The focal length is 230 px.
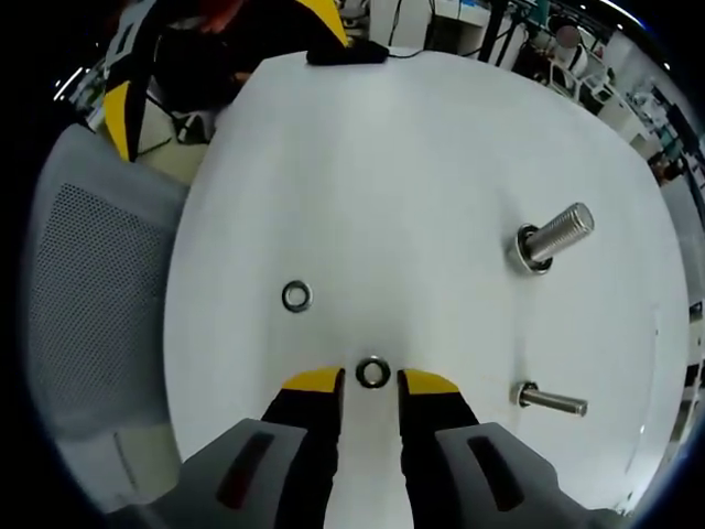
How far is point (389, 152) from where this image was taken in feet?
0.541

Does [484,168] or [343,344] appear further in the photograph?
[484,168]

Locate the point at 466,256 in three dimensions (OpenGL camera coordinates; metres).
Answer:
(0.068, 0.009, -0.140)

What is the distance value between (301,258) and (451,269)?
0.093 m

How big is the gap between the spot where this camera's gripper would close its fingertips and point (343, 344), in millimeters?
24

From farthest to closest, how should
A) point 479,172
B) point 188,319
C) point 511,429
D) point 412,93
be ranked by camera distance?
point 412,93, point 479,172, point 188,319, point 511,429

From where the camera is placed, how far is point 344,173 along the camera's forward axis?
0.159m

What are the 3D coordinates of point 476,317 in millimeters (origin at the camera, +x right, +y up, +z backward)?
(71, -29, -129)

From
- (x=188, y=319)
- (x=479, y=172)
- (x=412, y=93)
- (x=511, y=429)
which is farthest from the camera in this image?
(x=412, y=93)

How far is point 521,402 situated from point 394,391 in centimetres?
8.6

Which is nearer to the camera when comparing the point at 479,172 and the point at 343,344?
the point at 343,344

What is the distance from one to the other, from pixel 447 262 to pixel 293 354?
0.354 feet

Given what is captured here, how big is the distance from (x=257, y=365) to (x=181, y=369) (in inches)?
2.73

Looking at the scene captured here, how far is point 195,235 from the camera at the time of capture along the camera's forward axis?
0.490ft

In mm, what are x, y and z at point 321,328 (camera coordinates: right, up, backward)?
(-22, -34, -129)

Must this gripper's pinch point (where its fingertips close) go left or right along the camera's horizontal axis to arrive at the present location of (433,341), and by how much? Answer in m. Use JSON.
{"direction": "right", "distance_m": 0.038}

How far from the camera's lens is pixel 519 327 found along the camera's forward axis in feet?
0.411

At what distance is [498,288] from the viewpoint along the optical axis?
0.133 metres

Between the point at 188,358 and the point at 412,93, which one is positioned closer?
the point at 188,358

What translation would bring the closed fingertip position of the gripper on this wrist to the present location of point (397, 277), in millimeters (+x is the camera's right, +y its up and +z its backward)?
(17, 57, -11)

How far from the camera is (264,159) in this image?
16.7 cm

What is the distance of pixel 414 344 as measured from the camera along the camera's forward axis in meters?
0.125

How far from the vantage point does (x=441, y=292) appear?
0.438 feet

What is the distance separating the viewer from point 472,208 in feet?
0.493

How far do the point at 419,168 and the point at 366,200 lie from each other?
0.050 metres

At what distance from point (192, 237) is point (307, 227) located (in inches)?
3.90

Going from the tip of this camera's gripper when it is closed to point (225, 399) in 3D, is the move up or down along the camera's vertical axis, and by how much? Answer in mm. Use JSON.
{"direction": "down", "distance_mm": 22}
